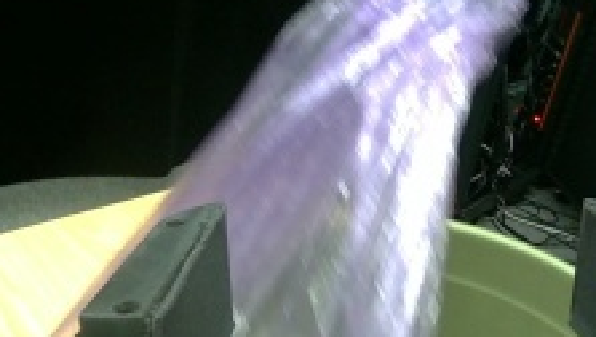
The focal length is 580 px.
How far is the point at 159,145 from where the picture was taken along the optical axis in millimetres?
1634

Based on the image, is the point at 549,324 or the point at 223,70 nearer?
the point at 549,324

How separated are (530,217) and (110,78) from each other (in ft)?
4.732

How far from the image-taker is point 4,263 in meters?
0.540

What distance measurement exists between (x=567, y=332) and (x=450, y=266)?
69 mm

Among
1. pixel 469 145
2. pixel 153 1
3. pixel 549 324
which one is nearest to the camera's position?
pixel 549 324

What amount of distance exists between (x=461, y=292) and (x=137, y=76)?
132.4 cm

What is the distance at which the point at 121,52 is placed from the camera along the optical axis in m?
1.457

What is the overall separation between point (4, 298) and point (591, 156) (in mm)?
1794

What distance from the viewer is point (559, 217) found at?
79.67 inches

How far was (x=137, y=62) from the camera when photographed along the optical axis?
1490 mm

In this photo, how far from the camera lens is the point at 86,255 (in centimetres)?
56.2

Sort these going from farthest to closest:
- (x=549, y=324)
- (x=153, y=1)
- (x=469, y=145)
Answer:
1. (x=469, y=145)
2. (x=153, y=1)
3. (x=549, y=324)

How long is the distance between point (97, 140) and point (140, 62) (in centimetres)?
22.8

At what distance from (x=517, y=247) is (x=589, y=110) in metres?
1.781

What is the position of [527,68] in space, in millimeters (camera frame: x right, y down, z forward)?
(793, -346, 1952)

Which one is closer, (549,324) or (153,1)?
(549,324)

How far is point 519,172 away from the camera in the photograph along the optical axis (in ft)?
6.791

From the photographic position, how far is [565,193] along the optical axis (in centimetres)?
197.0

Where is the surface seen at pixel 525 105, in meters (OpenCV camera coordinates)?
(0.803, -0.222, 1.996)

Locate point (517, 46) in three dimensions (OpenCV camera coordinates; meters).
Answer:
(0.734, -0.406, 1.899)

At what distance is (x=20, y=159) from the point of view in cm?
146.2

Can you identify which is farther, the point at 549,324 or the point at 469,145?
the point at 469,145
